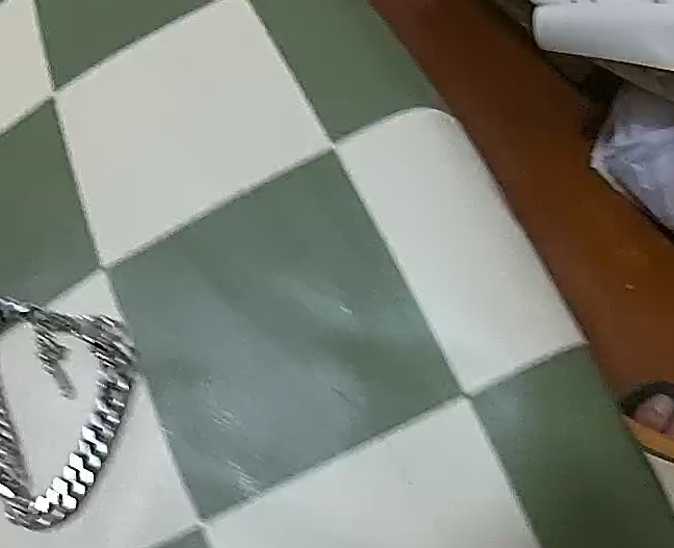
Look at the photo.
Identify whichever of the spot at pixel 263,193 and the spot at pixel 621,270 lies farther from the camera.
The spot at pixel 621,270
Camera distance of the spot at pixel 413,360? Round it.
~6 inches
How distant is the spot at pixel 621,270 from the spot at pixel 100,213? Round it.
~21 inches
